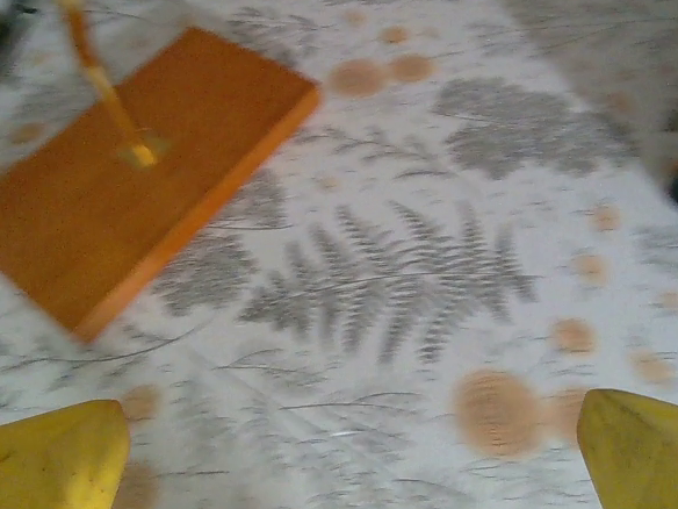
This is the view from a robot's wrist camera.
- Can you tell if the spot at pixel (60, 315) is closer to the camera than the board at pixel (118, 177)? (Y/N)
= Y
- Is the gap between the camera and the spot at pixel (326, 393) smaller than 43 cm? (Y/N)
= Y
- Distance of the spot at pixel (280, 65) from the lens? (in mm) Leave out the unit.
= 310
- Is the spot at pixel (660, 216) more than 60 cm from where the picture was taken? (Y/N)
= N
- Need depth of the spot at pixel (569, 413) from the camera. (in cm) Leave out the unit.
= 21.2
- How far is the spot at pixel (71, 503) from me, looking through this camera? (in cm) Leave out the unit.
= 7.9
